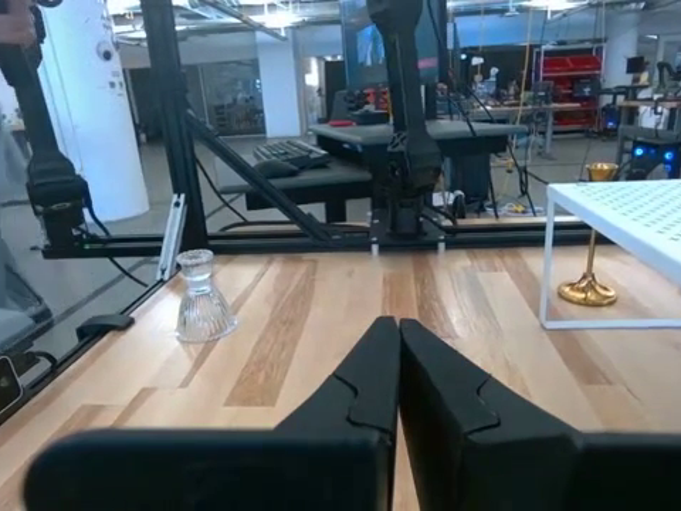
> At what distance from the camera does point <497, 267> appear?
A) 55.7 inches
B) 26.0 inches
B
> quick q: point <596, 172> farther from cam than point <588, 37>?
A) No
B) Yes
A
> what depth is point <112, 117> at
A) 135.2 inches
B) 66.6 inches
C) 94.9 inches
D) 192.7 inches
A
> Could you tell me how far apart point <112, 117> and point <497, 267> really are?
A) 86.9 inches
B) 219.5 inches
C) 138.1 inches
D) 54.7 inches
C
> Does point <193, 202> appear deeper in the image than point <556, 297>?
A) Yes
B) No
A
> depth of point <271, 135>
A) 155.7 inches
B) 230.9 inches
A
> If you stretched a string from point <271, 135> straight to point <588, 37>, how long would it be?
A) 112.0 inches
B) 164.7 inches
A
